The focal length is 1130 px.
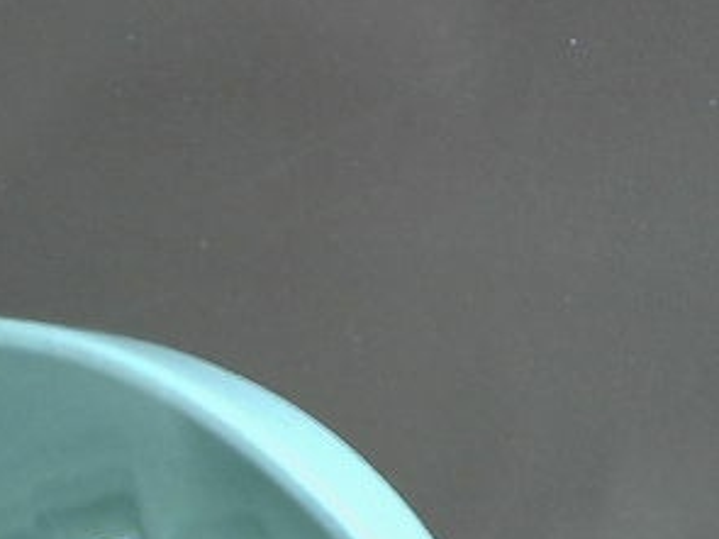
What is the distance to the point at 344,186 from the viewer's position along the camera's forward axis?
226 millimetres

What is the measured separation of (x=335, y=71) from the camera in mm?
225

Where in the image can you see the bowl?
[344, 467]

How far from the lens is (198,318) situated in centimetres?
23.8

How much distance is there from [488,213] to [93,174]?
87 millimetres

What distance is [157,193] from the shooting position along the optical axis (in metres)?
0.239

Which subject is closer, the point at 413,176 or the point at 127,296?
the point at 413,176

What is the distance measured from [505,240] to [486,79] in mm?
31

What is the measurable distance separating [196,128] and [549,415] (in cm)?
9.3

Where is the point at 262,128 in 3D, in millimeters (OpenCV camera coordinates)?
(-20, -29, 231)

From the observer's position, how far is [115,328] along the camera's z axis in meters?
0.244

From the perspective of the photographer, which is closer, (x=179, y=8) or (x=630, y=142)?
(x=630, y=142)

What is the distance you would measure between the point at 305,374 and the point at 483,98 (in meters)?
0.066

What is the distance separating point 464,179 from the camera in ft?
0.714

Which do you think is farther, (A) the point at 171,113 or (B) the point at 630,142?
(A) the point at 171,113

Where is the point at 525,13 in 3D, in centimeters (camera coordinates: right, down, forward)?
(3.2, -4.9, 21.2)

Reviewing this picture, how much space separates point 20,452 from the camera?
0.191 metres

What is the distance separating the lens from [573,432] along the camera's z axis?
21.4 centimetres
